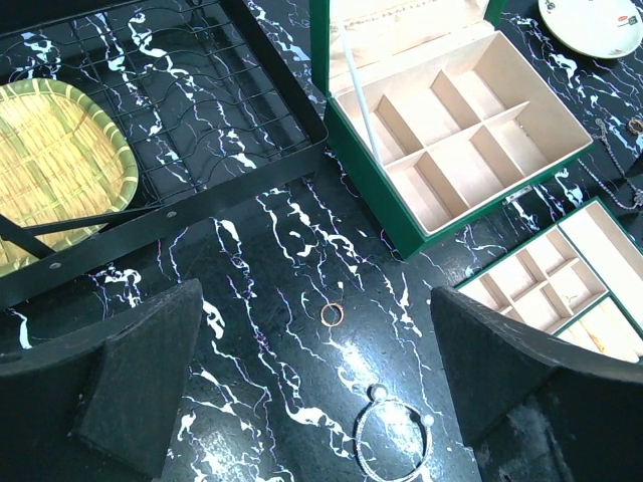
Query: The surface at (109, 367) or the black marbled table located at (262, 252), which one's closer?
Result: surface at (109, 367)
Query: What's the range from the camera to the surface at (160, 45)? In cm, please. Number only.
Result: 45.1
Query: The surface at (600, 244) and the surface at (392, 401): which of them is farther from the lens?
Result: surface at (600, 244)
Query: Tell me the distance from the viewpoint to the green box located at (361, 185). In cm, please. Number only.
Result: 40.6
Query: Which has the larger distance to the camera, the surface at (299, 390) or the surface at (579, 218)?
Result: surface at (579, 218)
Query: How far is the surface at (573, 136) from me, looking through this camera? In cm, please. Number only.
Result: 41.5
